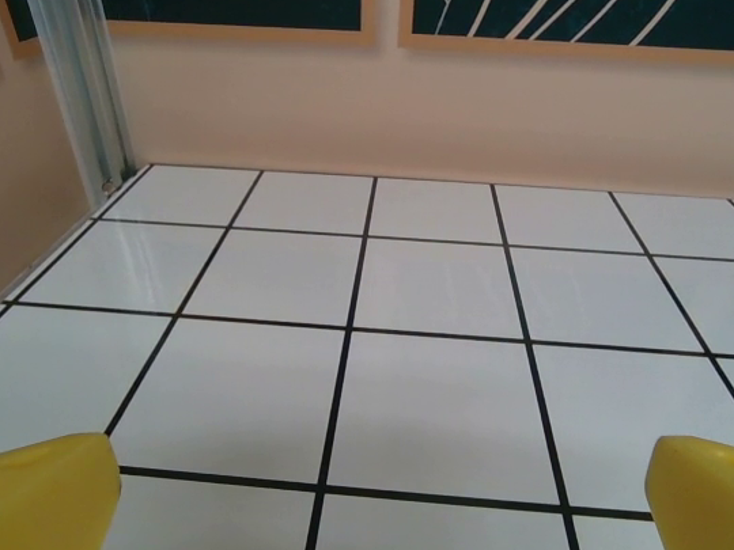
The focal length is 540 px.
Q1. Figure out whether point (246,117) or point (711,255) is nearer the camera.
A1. Point (711,255) is nearer.

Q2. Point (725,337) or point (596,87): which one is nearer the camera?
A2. It's point (725,337).

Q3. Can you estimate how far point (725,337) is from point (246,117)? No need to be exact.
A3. Close to 41 centimetres.

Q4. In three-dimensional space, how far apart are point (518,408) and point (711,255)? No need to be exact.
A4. Approximately 22 centimetres.

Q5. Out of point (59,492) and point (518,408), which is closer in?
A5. Point (59,492) is closer to the camera.

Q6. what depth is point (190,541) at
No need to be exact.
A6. Estimated at 20 centimetres.

